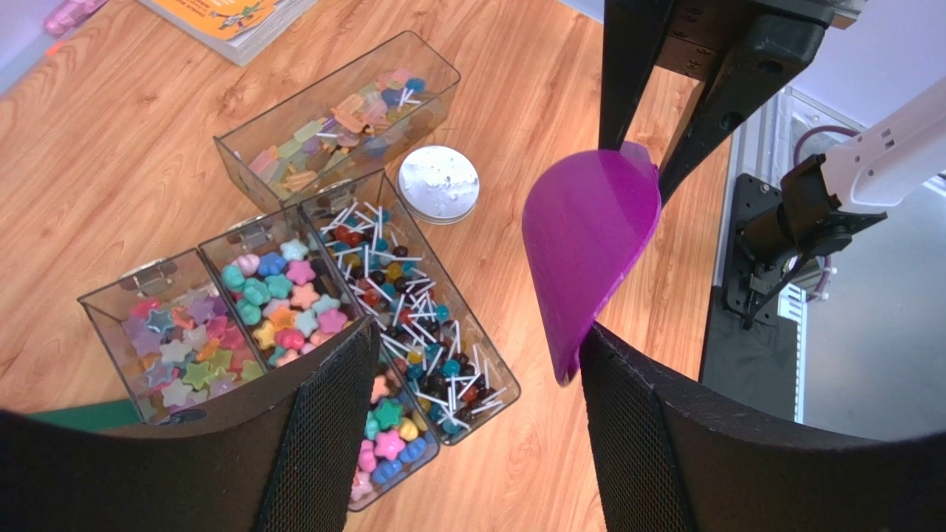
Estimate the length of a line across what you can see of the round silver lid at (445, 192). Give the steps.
True size ≈ 8.7 cm
Edges: (418, 149), (461, 218)
Apparent size = sqrt((461 - 418)^2 + (218 - 149)^2) = 81 px
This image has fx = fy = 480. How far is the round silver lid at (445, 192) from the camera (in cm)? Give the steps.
Depth = focal length * true size / apparent size = 480 * 8.7 / 81 = 51.6 cm
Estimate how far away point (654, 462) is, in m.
0.09
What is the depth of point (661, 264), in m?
0.55
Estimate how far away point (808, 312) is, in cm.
57.9
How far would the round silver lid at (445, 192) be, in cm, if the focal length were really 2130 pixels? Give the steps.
Depth = focal length * true size / apparent size = 2130 * 8.7 / 81 = 228.8 cm
